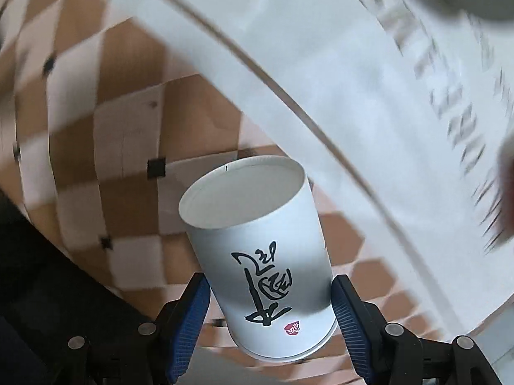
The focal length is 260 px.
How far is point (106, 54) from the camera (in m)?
0.122
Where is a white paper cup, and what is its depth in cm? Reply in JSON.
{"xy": [261, 263], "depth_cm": 9.1}
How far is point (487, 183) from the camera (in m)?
0.175
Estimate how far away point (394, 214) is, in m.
0.189
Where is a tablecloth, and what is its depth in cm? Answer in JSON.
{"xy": [313, 36], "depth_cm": 12.7}
